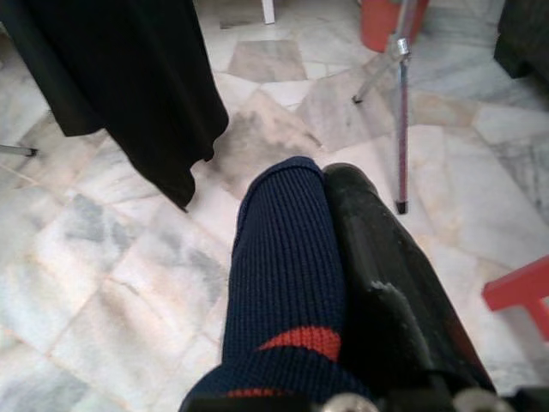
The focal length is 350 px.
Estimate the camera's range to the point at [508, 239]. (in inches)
30.9 inches
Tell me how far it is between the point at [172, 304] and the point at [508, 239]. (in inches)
30.2 inches
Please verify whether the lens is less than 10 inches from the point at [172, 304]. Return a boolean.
False
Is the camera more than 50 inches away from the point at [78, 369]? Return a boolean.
False
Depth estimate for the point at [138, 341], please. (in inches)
28.8 inches
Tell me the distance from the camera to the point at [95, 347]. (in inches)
28.9 inches
